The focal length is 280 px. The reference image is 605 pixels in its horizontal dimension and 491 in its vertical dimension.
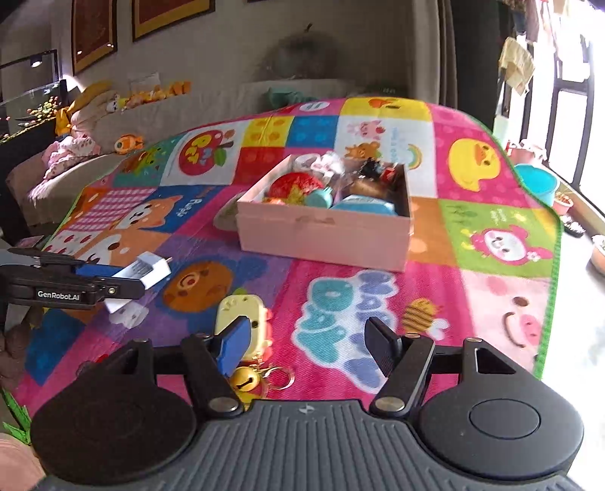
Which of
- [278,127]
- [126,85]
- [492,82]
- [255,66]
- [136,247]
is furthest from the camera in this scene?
[126,85]

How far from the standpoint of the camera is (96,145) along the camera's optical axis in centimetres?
149.1

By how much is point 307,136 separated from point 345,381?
0.48m

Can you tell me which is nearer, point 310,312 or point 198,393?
point 198,393

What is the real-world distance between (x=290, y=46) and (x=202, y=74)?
571mm

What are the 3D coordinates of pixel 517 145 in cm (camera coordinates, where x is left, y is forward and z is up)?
(-214.6, 211.9, 112.7)

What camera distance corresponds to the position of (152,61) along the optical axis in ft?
4.31

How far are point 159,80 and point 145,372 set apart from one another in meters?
1.98

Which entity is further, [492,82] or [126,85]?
[126,85]

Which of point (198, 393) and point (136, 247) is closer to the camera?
point (198, 393)

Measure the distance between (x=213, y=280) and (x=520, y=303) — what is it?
0.36 metres

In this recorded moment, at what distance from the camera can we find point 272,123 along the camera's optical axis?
22.57 inches

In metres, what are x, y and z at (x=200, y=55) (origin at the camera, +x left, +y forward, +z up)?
(0.623, 1.251, 1.165)

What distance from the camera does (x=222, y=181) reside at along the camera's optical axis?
559mm

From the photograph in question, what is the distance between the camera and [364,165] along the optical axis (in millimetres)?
419

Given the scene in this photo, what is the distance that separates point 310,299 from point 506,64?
61.16 inches

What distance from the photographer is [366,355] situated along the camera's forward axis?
224 mm

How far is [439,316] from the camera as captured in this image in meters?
0.25

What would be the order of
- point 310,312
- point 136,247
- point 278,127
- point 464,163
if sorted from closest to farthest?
point 310,312, point 136,247, point 464,163, point 278,127

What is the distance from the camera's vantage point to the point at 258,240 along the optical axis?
335 mm

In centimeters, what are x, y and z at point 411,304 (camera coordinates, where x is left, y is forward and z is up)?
(-10.5, 26.8, -4.9)

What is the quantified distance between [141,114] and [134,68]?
19.53 inches

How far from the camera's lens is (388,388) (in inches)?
2.46
